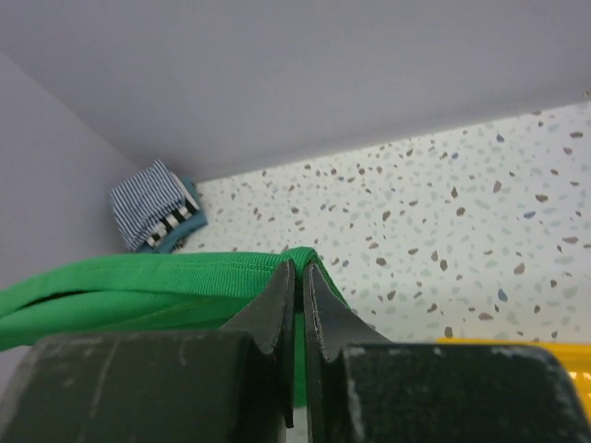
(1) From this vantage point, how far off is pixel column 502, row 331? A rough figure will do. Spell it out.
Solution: Five hundred forty-six millimetres.
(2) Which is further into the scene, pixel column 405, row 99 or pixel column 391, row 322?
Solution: Pixel column 405, row 99.
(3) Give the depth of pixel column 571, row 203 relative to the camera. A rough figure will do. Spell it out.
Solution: Five hundred ninety-seven millimetres.
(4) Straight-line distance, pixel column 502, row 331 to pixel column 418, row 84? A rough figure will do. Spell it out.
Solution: Four hundred eighty-five millimetres.
